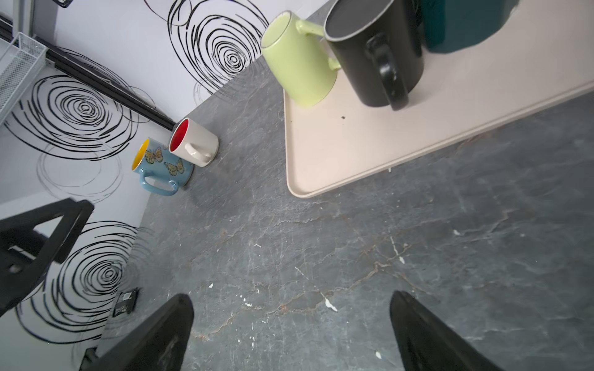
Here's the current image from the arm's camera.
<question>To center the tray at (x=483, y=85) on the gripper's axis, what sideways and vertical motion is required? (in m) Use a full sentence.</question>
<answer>The alignment correction needed for the tray at (x=483, y=85) in the gripper's own frame is 0.180 meters right and 0.079 meters up.</answer>
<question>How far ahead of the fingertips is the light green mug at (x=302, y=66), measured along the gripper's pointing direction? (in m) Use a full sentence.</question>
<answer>The approach depth from the fingertips to the light green mug at (x=302, y=66) is about 0.263 meters.</answer>
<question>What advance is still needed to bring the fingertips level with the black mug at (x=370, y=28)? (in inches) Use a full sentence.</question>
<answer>The approach depth from the fingertips to the black mug at (x=370, y=28) is about 6.2 inches.</answer>
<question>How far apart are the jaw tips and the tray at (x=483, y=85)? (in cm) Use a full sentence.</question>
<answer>The distance separating the tray at (x=483, y=85) from the fingertips is 24.8 centimeters.</answer>
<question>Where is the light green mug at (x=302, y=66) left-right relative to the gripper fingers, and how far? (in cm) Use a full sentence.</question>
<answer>The sideways correction needed to align the end effector with the light green mug at (x=302, y=66) is 1.3 centimeters right.</answer>
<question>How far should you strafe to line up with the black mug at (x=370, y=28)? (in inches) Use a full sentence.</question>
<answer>The left/right gap between the gripper fingers and the black mug at (x=370, y=28) measures 2.7 inches right.</answer>
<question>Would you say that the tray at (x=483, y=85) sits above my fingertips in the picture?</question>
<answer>Yes.</answer>
